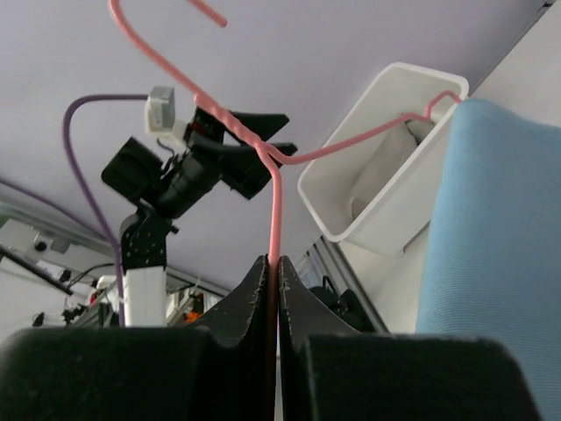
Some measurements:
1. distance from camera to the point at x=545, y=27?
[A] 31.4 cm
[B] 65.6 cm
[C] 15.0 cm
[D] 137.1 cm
B
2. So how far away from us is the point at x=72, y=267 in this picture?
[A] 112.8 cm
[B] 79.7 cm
B
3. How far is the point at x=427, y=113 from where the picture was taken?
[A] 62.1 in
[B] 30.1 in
B
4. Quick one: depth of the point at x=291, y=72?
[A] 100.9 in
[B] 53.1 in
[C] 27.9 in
C
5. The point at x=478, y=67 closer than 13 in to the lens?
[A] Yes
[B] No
B
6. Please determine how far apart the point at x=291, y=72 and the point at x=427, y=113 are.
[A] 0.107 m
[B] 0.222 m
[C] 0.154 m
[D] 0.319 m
D
